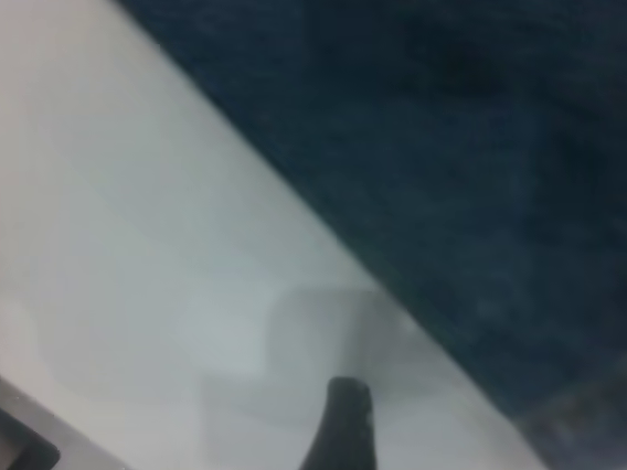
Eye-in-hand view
(1) Pixel <134, 134> — depth?
Solution: About 4.8 in
(2) Estimate how far from the lens pixel <150, 391> is.
Solution: About 5.6 in
(3) What's the depth to pixel <227, 215>?
Solution: About 4.9 in
(4) Based on this photo, what's the distance between pixel <134, 134> and pixel <150, 391>?
Solution: About 2.2 in
(5) Say the depth of pixel <137, 191>.
Solution: About 4.9 in
(6) how far pixel <199, 249> from pixel <287, 274>
Solution: About 0.7 in
